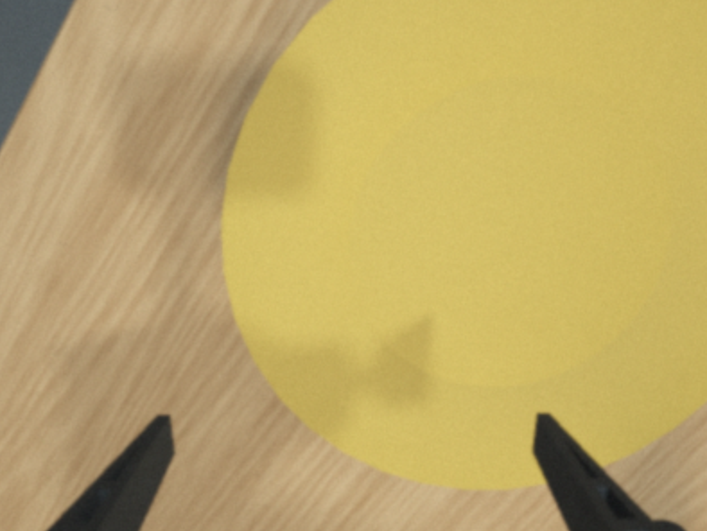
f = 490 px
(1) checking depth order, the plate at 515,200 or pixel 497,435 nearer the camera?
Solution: the plate at 515,200
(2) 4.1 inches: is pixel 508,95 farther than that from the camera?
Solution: yes
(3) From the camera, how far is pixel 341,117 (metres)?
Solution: 0.199 metres
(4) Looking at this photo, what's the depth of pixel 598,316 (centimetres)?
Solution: 24.0 centimetres
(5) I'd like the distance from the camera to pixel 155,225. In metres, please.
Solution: 0.222 metres
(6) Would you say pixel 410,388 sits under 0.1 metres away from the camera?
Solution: no
